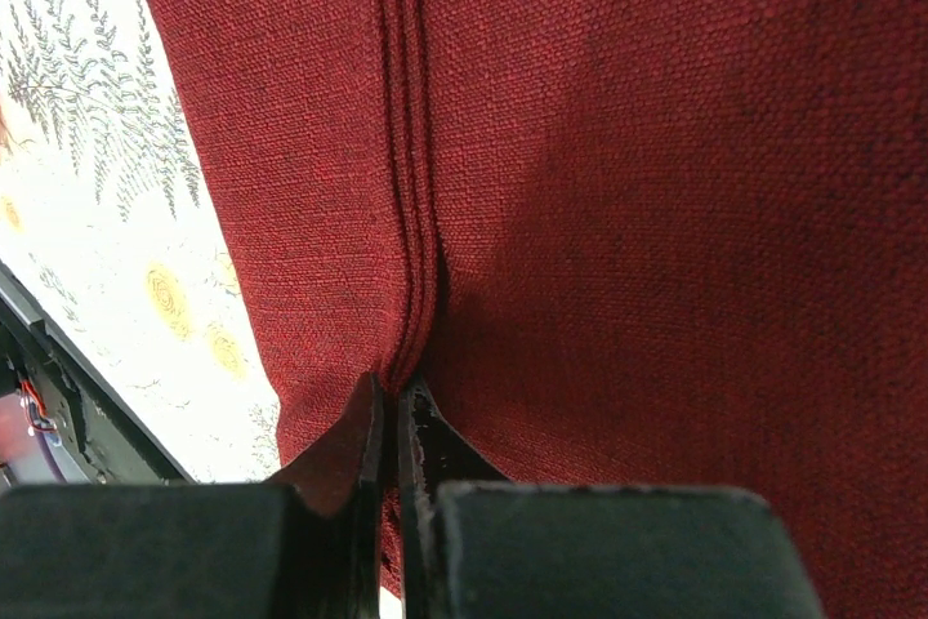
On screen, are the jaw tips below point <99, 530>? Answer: no
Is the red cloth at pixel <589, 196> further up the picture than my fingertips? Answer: yes
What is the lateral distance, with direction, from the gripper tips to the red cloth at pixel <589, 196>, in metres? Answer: 0.034 m to the right
